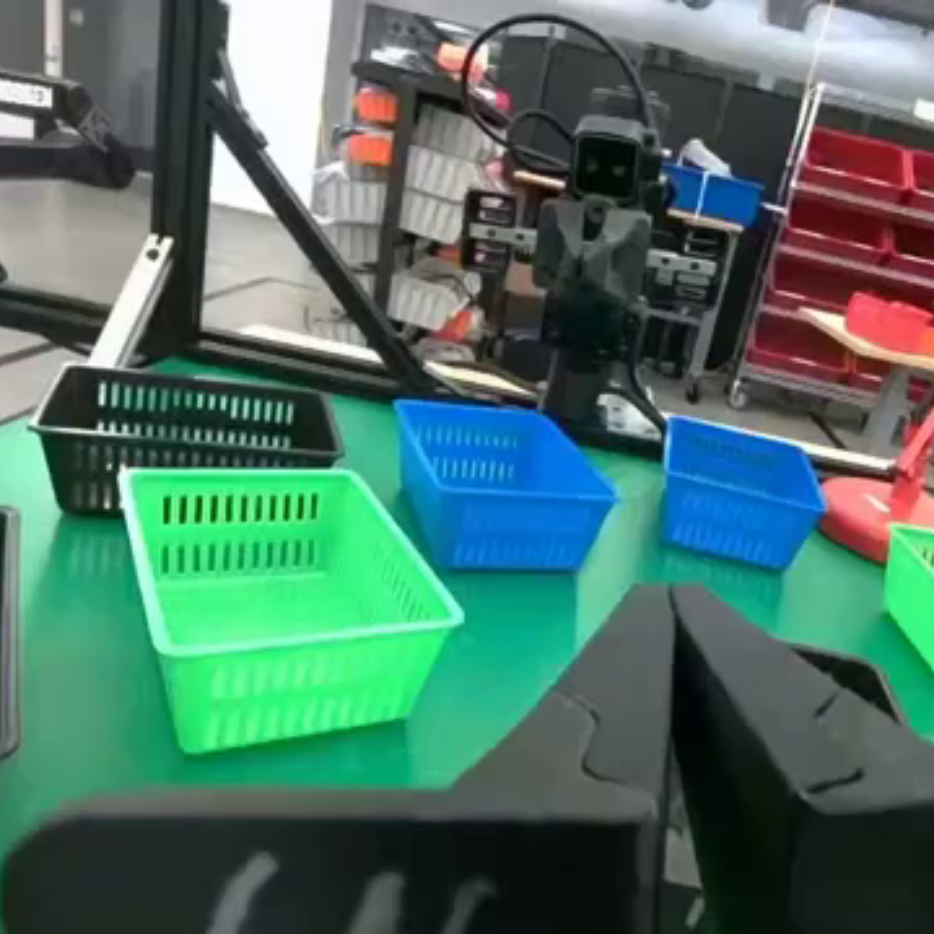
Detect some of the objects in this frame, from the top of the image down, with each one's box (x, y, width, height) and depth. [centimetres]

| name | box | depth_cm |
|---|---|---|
| red plastic bin | [799, 130, 114, 72] | 392.1 |
| red plastic bin | [781, 197, 111, 68] | 407.8 |
| red plastic bin | [747, 314, 107, 70] | 445.7 |
| black plastic basket | [31, 363, 311, 151] | 50.7 |
| blue plastic basket | [394, 402, 223, 169] | 60.8 |
| blue plastic bin | [662, 418, 163, 150] | 55.6 |
| green plastic basket | [119, 470, 343, 282] | 41.5 |

